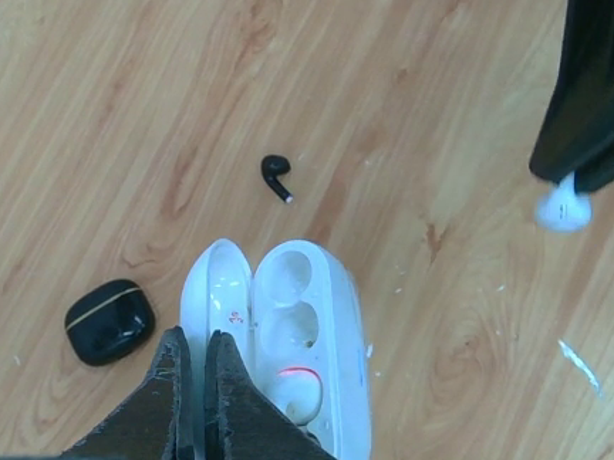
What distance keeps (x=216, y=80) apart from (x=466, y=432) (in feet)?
0.886

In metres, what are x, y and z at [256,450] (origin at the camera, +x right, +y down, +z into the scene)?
(-0.007, 0.029, 0.080)

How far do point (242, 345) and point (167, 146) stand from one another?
0.283m

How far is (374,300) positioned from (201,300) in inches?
8.77

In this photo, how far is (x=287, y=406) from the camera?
5.59 inches

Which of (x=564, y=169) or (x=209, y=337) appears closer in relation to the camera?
(x=209, y=337)

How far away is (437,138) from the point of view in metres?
0.392

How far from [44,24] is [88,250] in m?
0.194

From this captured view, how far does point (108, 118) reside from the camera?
422mm

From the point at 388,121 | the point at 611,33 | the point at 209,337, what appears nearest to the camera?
the point at 209,337

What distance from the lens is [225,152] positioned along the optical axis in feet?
1.323

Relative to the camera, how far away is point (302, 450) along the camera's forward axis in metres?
0.081

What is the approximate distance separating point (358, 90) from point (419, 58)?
0.140 ft

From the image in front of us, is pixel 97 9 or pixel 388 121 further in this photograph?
pixel 97 9

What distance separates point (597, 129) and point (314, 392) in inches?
3.87

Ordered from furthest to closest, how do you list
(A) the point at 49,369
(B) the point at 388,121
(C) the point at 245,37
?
(C) the point at 245,37, (B) the point at 388,121, (A) the point at 49,369

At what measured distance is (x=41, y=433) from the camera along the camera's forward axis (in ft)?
1.141

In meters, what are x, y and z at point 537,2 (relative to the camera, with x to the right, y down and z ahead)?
(0.140, -0.141, 0.419)

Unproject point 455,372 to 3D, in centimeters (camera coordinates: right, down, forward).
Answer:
(7.8, 7.7, 34.3)

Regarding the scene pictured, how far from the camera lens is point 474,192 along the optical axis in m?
0.378

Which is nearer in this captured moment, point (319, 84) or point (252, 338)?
point (252, 338)

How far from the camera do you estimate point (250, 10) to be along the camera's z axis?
0.440 m

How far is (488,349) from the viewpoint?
1.134 feet
